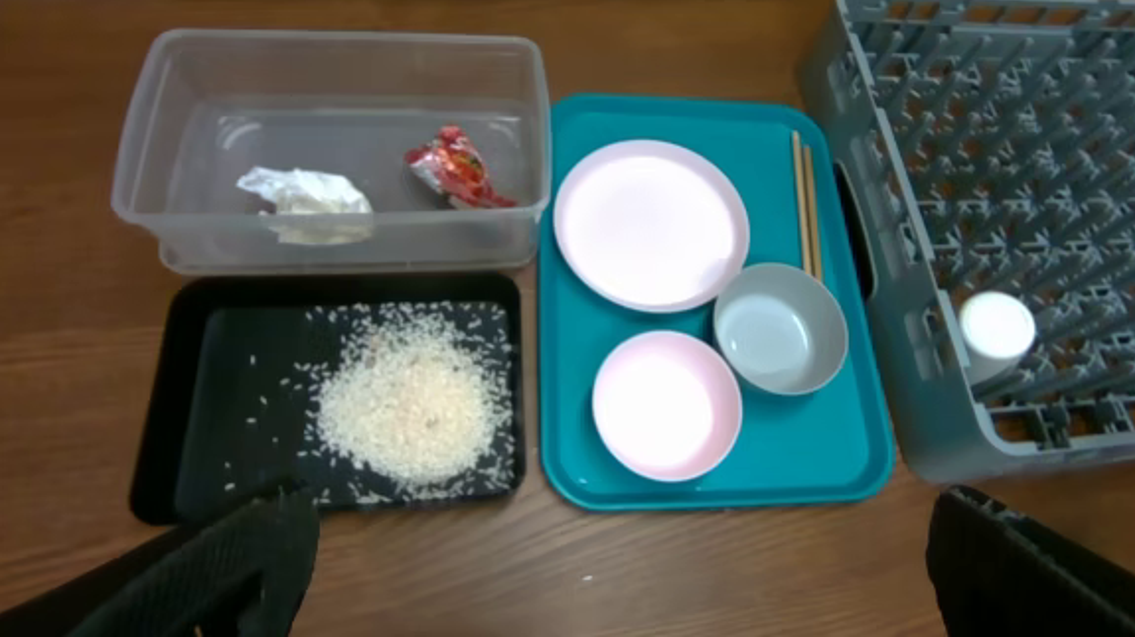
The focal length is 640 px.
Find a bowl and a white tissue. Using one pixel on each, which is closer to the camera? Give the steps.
Bowl: pixel (778, 322), depth ≈ 59.6 cm
White tissue: pixel (304, 192), depth ≈ 53.2 cm
Comparison: 53.2 < 59.6
Closer: white tissue
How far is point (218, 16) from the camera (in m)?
0.658
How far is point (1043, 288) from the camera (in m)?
0.645
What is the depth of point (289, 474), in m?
0.484
